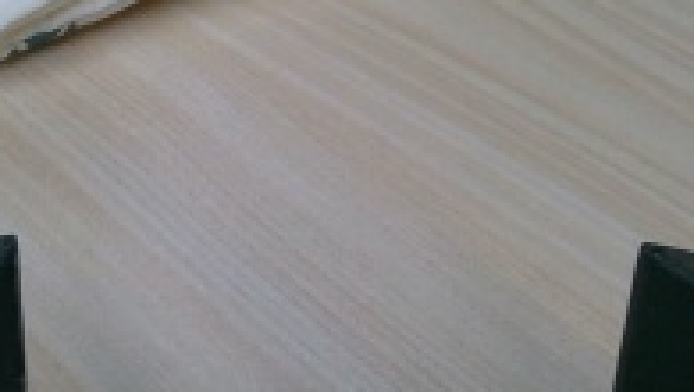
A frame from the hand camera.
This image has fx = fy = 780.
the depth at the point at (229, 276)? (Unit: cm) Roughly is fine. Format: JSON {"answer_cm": 15}
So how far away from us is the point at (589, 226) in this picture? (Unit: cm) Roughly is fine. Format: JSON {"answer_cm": 17}
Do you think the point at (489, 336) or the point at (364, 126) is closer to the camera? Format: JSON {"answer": "point at (489, 336)"}
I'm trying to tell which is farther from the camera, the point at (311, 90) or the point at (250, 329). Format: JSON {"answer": "point at (311, 90)"}
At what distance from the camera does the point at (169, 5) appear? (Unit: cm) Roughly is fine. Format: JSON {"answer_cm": 19}
